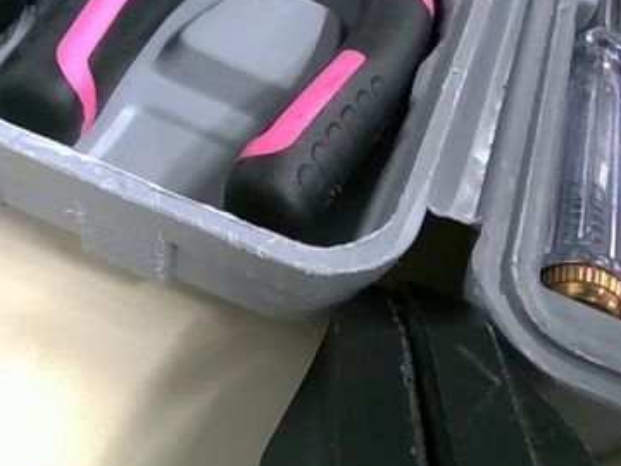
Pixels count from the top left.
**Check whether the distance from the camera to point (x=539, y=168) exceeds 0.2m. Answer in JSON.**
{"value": false}

